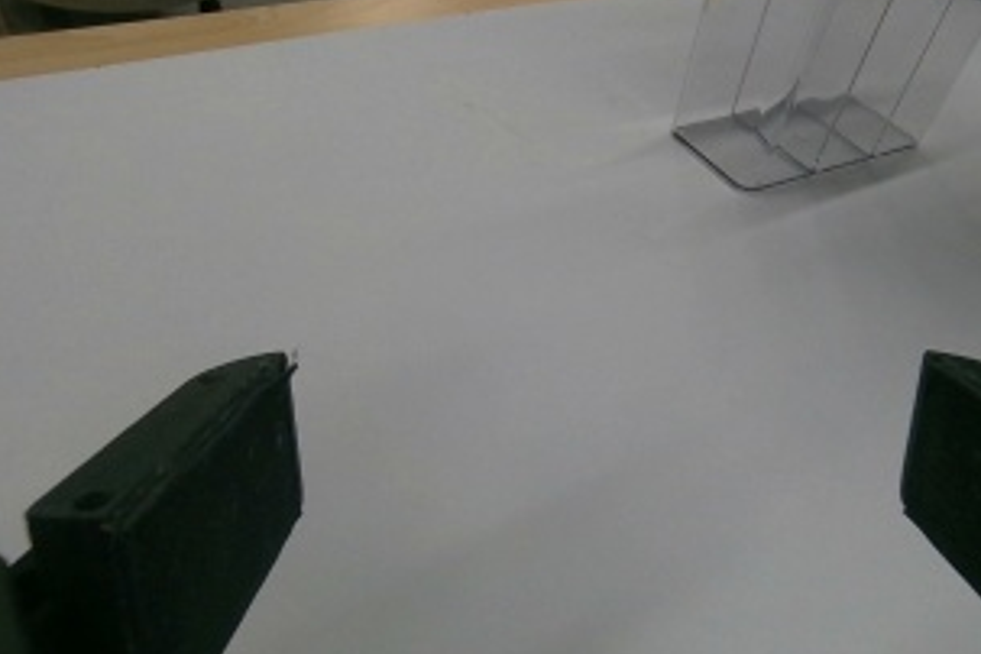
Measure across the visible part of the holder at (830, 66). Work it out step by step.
Real size ≈ 13.2 cm
Opposite edges: (687, 72), (959, 72)
Size in pixels = 959 - 687 = 272 px
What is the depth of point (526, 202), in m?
0.299
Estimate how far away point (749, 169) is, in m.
0.322
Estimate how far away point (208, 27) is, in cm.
42.2
